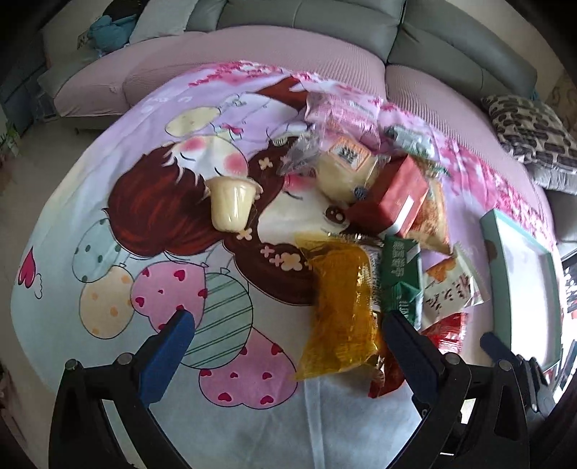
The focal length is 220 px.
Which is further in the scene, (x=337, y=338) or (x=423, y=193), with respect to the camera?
(x=423, y=193)

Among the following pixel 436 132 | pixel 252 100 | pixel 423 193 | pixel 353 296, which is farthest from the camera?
pixel 436 132

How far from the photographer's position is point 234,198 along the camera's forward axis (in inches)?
6.37

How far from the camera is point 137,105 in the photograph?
9.26 inches

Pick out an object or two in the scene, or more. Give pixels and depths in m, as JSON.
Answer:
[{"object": "cartoon-print cloth", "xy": [108, 216], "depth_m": 0.157}, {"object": "small cream pudding cup", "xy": [230, 205], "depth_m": 0.161}, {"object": "yellow-orange bag", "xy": [342, 314], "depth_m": 0.119}, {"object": "pink packet", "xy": [342, 108], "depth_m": 0.210}]

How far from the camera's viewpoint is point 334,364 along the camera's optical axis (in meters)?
0.111

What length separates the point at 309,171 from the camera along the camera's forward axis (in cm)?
19.4

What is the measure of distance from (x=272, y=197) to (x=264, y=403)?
0.168 metres

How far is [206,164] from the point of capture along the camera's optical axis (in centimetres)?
19.7

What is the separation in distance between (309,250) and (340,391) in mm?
108

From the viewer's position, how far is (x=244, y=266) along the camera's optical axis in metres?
0.165

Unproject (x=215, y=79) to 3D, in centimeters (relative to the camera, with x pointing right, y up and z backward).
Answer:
(-11.7, 27.4, -27.0)

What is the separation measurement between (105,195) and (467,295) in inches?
14.21

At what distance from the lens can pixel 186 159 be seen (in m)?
0.195

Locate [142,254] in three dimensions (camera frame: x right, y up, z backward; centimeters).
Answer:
(-11.8, -0.5, -15.3)

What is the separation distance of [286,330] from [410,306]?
0.085 m

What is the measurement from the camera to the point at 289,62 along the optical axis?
0.359 meters

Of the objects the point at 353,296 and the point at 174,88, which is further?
the point at 174,88
